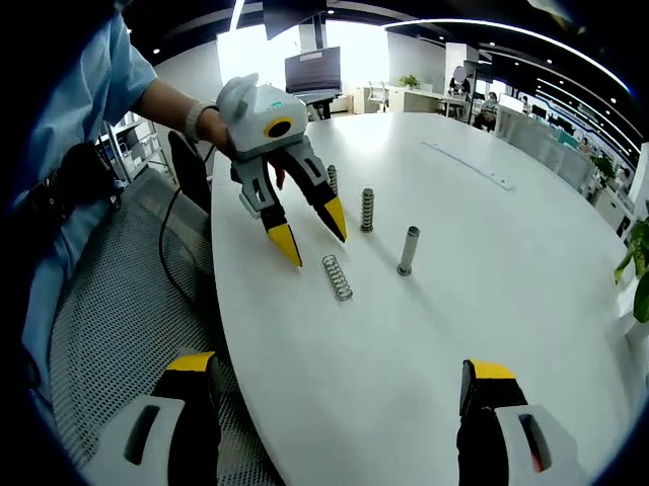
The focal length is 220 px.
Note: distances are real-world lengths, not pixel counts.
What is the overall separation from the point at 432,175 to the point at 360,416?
42.0 cm

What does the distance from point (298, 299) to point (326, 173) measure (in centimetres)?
13.9

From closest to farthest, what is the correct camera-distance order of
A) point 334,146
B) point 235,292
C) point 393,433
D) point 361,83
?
1. point 393,433
2. point 235,292
3. point 334,146
4. point 361,83

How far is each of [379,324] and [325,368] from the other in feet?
0.211

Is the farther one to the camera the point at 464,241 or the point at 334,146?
the point at 334,146

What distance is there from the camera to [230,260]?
25.9cm

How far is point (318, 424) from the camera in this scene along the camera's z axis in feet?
0.439

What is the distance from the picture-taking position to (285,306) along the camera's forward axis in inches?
8.32

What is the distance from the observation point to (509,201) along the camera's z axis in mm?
319

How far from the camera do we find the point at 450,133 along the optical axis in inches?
24.92

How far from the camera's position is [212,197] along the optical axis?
38.3 cm

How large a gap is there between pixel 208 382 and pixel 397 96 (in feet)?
13.384

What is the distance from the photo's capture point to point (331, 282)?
226mm

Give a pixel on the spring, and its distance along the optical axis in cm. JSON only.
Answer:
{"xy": [338, 275], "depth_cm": 22.6}

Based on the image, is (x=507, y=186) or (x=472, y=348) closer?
(x=472, y=348)

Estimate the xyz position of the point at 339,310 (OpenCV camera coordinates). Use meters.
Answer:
(0.004, 0.050, 0.205)

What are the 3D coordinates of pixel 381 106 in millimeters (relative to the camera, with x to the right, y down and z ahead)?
(934, -3020, 3422)

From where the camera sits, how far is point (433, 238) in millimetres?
261
